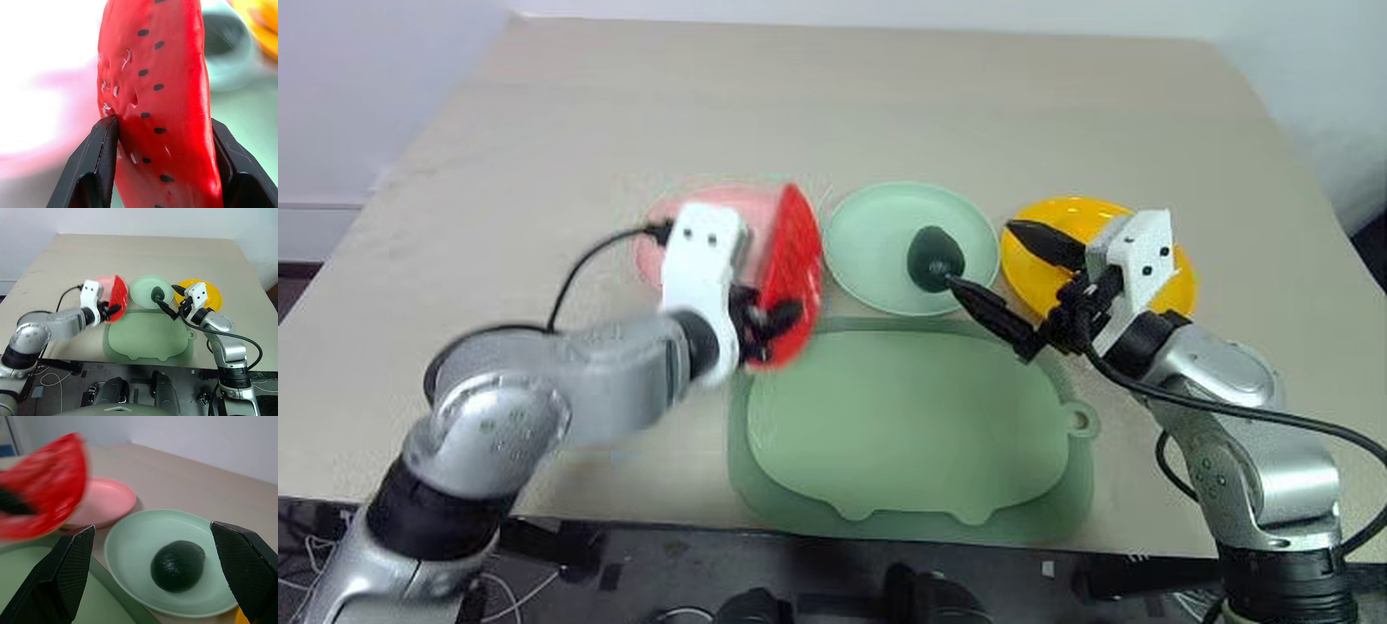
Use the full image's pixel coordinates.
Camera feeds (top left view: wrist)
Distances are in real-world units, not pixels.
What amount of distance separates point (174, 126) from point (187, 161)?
13mm

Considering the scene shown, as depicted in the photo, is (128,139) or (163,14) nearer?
(163,14)

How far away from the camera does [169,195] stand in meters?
0.070

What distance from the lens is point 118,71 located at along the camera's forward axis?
94mm

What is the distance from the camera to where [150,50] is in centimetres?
7.2

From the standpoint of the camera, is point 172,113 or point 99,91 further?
point 99,91

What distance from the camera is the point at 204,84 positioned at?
57mm

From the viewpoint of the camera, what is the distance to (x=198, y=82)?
57 millimetres

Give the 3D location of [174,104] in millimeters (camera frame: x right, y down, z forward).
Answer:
(13, 0, 61)

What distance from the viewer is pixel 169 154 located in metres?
0.066

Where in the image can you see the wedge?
[160, 86]

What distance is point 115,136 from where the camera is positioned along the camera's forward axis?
90 mm

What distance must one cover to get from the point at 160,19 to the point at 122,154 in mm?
72

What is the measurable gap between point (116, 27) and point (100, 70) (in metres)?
0.036

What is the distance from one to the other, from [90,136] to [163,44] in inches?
1.92

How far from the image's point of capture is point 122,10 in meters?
0.086

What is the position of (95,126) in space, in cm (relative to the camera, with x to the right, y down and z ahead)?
(-2.1, 1.0, 8.1)

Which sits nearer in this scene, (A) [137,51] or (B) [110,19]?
(A) [137,51]
